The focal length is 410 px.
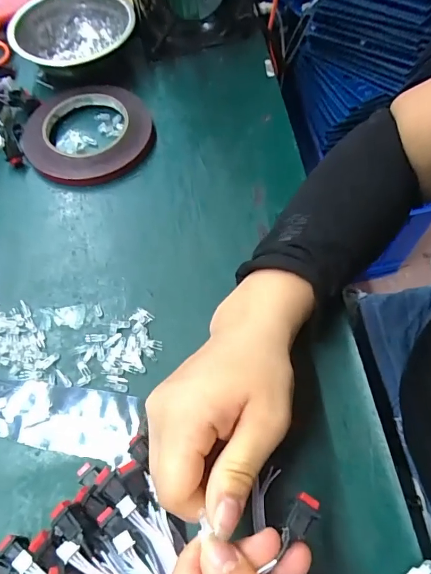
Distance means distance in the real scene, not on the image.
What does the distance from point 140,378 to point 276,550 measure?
0.142m

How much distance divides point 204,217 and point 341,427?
0.193 meters

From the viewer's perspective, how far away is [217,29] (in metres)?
0.460

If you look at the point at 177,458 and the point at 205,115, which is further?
the point at 205,115

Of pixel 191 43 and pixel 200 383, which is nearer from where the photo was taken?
pixel 200 383

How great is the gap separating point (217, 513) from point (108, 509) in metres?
0.079

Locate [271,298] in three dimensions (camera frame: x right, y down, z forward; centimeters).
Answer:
(3.3, 0.8, 24.7)

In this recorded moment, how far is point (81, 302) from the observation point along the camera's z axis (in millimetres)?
318

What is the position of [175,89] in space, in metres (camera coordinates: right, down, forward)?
(-0.043, -0.206, 0.444)

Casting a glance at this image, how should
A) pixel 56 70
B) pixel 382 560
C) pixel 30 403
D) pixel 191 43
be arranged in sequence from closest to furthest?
1. pixel 382 560
2. pixel 30 403
3. pixel 56 70
4. pixel 191 43

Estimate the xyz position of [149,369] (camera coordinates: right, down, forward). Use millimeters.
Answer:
(-48, 60, 288)

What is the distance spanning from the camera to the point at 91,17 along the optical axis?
48.2 cm

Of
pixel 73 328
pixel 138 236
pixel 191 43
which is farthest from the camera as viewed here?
pixel 191 43

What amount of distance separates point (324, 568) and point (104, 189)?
33.7 cm

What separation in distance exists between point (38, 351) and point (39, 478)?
0.088 meters

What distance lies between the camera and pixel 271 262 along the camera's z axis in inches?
10.51

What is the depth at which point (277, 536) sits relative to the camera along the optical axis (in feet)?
0.608

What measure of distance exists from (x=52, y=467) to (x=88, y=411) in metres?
0.041

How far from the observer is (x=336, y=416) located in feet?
0.912

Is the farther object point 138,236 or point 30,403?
point 138,236

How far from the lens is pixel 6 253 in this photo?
1.110ft

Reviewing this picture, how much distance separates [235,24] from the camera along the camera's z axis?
0.459 metres

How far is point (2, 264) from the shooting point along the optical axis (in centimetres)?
33.3
